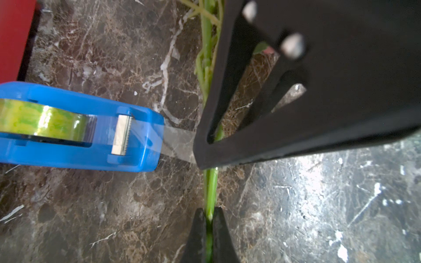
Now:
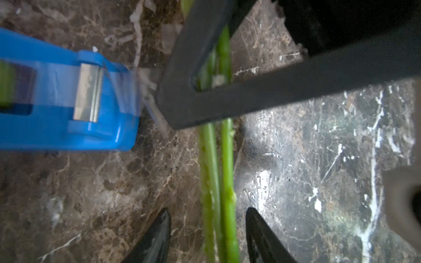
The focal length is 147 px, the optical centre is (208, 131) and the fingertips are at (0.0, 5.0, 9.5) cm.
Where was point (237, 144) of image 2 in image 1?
[245, 173]
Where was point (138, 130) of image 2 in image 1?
[160, 155]
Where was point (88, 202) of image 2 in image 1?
[122, 208]
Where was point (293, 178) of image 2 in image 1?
[309, 216]
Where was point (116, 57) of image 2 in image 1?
[149, 98]
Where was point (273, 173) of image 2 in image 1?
[284, 207]
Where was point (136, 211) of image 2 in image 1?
[154, 222]
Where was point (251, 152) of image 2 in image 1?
[260, 182]
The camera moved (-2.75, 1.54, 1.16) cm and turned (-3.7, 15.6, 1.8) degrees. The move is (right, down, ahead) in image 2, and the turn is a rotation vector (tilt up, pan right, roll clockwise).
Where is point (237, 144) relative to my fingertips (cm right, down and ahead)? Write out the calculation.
Match in image 1: (245, 173)
Lens distortion: small
With the camera's turn undone = (245, 173) rotated by (3.7, -15.6, -1.8) degrees = (205, 161)
Shift in x = 205 - 237 = -32 px
Pixels from centre = 205 - 208 = -3 px
Depth = (focal length * move right - pixels from centre * move ahead) / shift = (147 * (-2.75) - (-3) * 1.16) / (-32) = (-404.25 - (-3.48)) / (-32) = -400.77 / (-32) = 12.5 cm
Right of the camera = (x - centre x) * depth / focal length = (237 - 208) * 12.5 / 147 = 2.5 cm
Down from the camera = (y - centre y) * depth / focal length = (144 - 131) * 12.5 / 147 = 1.1 cm
From the fingertips = (right, down, depth) - fingertips = (2.5, 1.1, 12.5) - (0.0, 5.0, 9.5) = (2.5, -3.9, 3.0) cm
Would closing now pinch that exact spot? no
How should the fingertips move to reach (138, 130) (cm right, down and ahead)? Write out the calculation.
Match in image 1: (160, 155)
Lens distortion: small
With the camera's turn undone = (160, 155) rotated by (3.7, -15.6, -1.8) degrees = (112, 150)
Shift in x = 112 - 138 = -26 px
Pixels from centre = 112 - 208 = -96 px
Depth = (focal length * move right - pixels from centre * move ahead) / shift = (147 * (-2.75) - (-96) * 1.16) / (-26) = (-404.25 - (-111.36)) / (-26) = -292.89 / (-26) = 11.3 cm
Right of the camera = (x - centre x) * depth / focal length = (138 - 208) * 11.3 / 147 = -5.4 cm
Down from the camera = (y - centre y) * depth / focal length = (130 - 131) * 11.3 / 147 = -0.1 cm
From the fingertips = (right, down, depth) - fingertips = (-5.4, -0.1, 11.3) - (0.0, 5.0, 9.5) = (-5.4, -5.1, 1.8) cm
Would closing now pinch that exact spot? no
